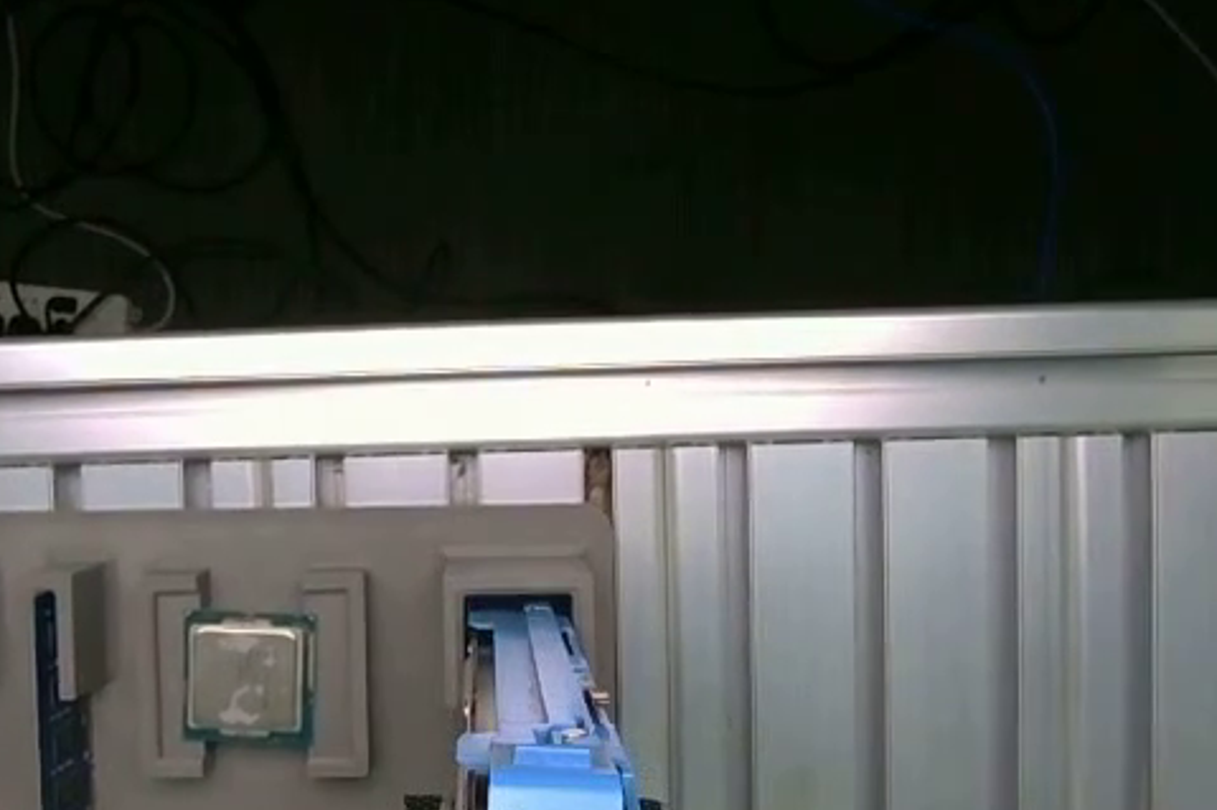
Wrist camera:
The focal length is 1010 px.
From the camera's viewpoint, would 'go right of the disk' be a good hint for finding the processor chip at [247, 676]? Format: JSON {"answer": "no"}
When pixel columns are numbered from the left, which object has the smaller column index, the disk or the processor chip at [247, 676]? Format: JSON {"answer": "the processor chip"}
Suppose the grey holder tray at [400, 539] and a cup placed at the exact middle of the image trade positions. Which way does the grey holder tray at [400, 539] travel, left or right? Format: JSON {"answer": "right"}
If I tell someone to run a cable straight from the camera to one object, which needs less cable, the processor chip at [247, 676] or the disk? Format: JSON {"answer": "the disk"}
